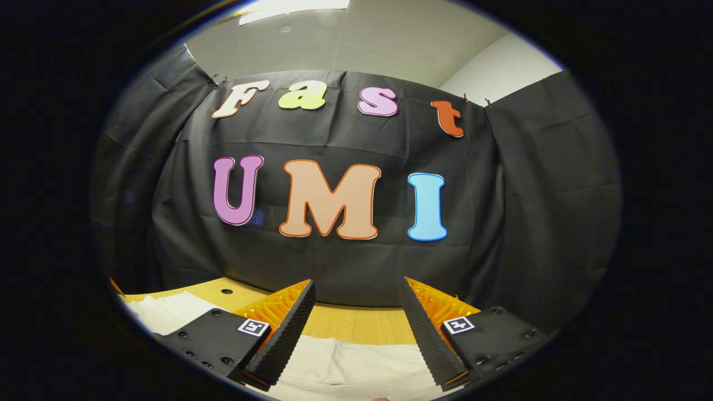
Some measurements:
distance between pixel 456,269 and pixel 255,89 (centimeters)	143.2
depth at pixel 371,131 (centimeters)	69.3
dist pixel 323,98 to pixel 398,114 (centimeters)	37.0
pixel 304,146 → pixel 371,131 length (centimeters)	28.6
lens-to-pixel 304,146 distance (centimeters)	63.8
